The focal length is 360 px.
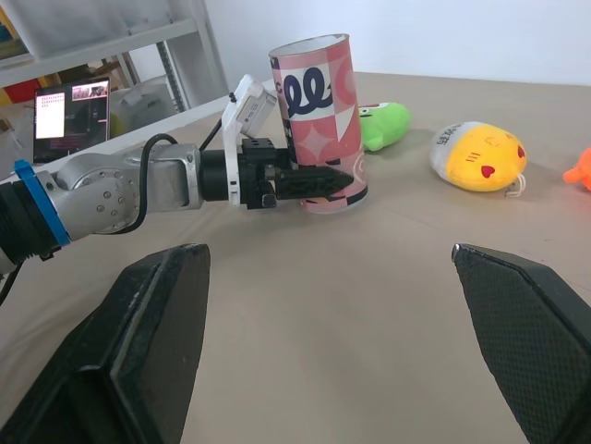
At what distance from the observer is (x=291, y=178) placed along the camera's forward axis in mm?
313

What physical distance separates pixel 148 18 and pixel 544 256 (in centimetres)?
134.4

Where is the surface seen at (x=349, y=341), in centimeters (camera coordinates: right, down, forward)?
(3.1, 7.3, 22.0)

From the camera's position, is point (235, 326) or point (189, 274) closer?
point (189, 274)

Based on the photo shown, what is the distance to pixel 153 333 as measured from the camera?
0.060 metres

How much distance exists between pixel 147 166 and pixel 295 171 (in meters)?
0.122

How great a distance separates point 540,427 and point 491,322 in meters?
0.022

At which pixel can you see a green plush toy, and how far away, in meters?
[386,123], 0.419 meters

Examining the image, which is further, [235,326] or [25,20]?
[25,20]

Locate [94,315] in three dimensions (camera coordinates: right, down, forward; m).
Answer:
(-0.034, 0.016, 0.061)

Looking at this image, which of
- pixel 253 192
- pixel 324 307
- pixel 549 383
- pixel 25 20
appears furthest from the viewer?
pixel 25 20

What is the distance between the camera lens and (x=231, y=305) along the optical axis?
27.0 cm

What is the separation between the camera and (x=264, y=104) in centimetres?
30.8

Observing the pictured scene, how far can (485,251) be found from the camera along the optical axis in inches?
3.49

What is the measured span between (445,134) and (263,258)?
212mm

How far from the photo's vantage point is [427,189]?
0.346 metres

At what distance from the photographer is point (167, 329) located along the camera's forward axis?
66mm

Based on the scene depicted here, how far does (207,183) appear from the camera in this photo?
1.033ft
